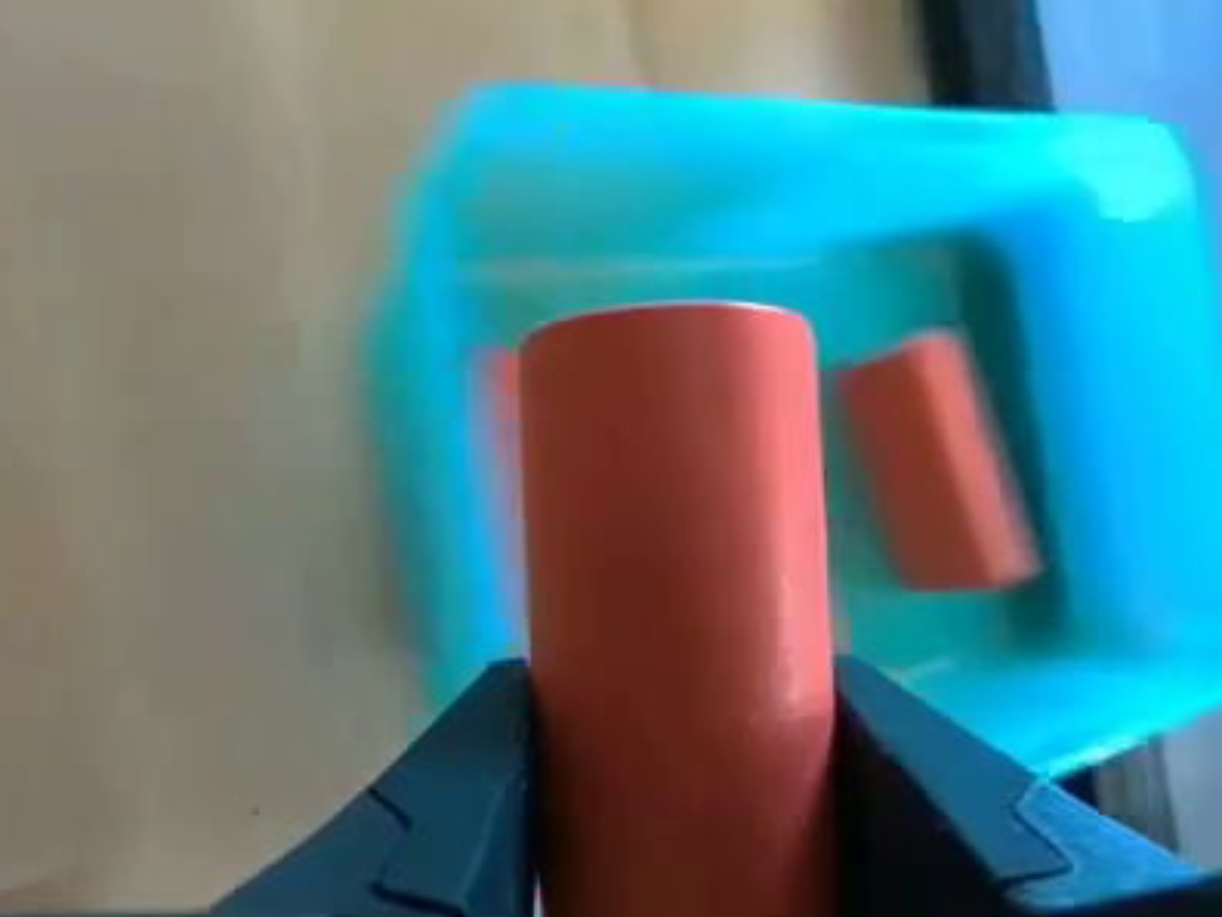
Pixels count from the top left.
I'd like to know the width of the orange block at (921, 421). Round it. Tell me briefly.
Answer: The width across the orange block at (921, 421) works out to 3cm.
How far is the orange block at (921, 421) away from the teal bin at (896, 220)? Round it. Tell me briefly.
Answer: Straight-line distance, the orange block at (921, 421) to the teal bin at (896, 220): 6cm.
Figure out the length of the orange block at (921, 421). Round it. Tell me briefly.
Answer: Taking its longest dimension, the orange block at (921, 421) measures about 6cm.
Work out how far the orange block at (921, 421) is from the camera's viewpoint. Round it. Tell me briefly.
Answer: The distance between the lens and the orange block at (921, 421) is 24cm.
